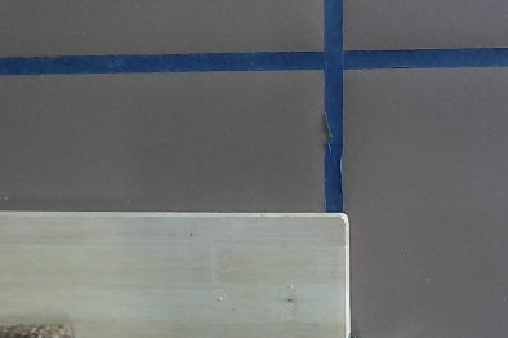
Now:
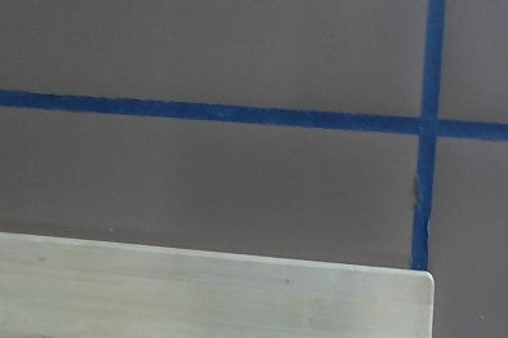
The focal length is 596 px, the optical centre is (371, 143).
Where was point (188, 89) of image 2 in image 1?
[75, 40]
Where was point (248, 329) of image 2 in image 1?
[154, 288]
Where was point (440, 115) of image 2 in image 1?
[345, 46]
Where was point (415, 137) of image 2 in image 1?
[320, 72]
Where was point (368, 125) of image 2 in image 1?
[269, 63]
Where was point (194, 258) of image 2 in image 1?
[91, 218]
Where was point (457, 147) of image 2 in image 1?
[365, 79]
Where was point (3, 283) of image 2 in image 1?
out of view
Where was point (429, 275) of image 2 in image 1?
[343, 216]
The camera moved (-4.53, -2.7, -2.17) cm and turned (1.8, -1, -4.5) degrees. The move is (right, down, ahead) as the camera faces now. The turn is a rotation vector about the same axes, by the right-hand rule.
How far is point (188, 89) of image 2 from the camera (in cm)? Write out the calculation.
In image 1: (75, 40)
Lens distortion: small
With the camera's turn undone = (75, 40) rotated by (-1.8, 1, 4.5) degrees = (98, 38)
Parallax in x = 98 - 188 = -90 px
Pixels from centre = 98 - 371 = -273 px
Depth = (focal length * move right - pixels from centre * move ahead) / parallax = (596 * (-4.53) - (-273) * (-2.17)) / (-90) = (-2699.88 - 592.41) / (-90) = -3292.29 / (-90) = 36.6 cm
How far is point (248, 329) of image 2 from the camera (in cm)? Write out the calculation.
In image 1: (154, 288)
Lens distortion: small
With the camera's turn undone = (154, 288) rotated by (-1.8, 1, 4.5) degrees = (153, 290)
Parallax in x = 153 - 248 = -95 px
Pixels from centre = 153 - 371 = -218 px
Depth = (focal length * move right - pixels from centre * move ahead) / parallax = (596 * (-4.53) - (-218) * (-2.17)) / (-95) = (-2699.88 - 473.06) / (-95) = -3172.94 / (-95) = 33.4 cm
